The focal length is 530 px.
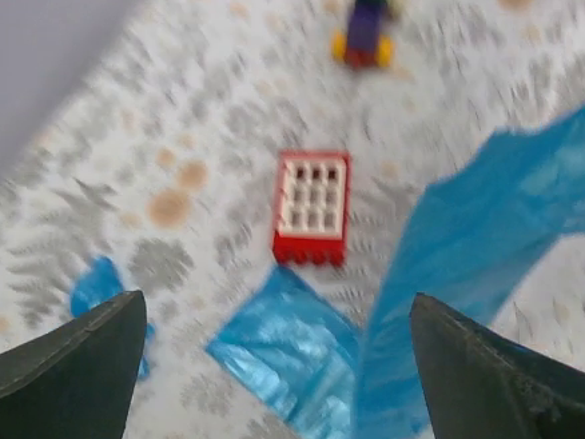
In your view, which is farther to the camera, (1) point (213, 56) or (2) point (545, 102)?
(1) point (213, 56)

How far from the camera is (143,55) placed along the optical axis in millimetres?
591

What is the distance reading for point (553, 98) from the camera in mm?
518

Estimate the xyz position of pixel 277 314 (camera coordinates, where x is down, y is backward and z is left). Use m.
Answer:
(0.083, -0.455, 0.014)

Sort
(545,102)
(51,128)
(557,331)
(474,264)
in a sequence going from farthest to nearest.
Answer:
(51,128) → (545,102) → (557,331) → (474,264)

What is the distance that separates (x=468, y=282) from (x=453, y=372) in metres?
0.12

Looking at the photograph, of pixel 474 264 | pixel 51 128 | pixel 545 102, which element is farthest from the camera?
pixel 51 128

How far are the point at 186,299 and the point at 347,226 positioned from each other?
16.2cm

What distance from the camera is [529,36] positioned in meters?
0.55

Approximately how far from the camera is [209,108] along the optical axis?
55.3 cm

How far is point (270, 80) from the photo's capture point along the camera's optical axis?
0.56m

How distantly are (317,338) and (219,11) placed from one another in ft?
1.28

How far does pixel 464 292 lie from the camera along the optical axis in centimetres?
22.6

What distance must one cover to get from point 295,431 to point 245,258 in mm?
158

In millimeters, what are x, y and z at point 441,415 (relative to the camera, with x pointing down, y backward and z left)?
(43, -112, -32)

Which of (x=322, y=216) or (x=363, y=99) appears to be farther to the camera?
(x=363, y=99)

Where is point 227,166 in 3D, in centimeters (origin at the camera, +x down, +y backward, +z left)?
(-5.3, -52.4, 6.5)

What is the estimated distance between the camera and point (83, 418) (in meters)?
0.10

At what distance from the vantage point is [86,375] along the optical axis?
0.315 ft

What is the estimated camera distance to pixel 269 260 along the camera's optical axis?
47.9 cm

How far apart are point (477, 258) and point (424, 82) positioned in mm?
362

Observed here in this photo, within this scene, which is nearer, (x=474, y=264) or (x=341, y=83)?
(x=474, y=264)

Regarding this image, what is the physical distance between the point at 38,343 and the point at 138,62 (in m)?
0.54
